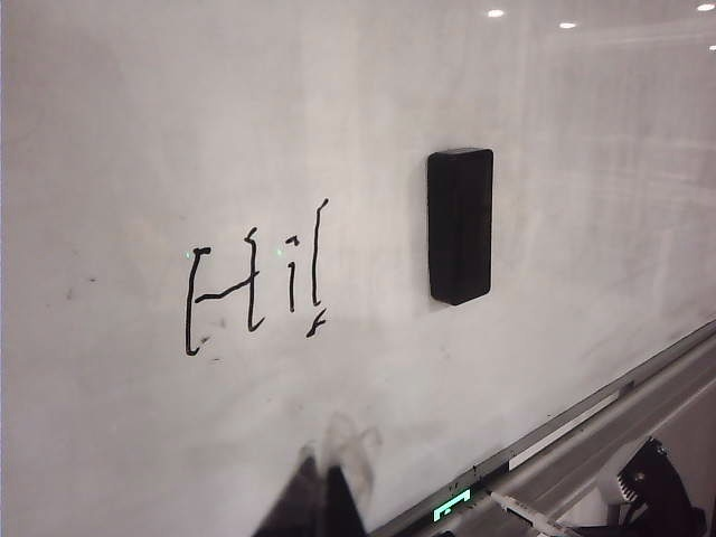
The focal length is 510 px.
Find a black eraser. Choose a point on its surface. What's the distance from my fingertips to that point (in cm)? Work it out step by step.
Where the fingertips would meet: pixel (317, 473), depth ~ 9.5 cm
Black eraser: pixel (459, 224), depth ~ 40.4 cm
Forward = object depth - fingertip depth = 40.4 - 9.5 = 30.9 cm
Right of the fingertips ~ 8.2 cm
Down from the fingertips ~ -7.4 cm
Distance = sqrt(forward**2 + right**2 + down**2) = sqrt(30.9**2 + 8.2**2 + (-7.4)**2) = 32.8 cm
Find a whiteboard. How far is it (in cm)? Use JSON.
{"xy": [135, 134], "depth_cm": 26.8}
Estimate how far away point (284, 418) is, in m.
0.368
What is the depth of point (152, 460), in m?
0.313
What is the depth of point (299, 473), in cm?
38.8
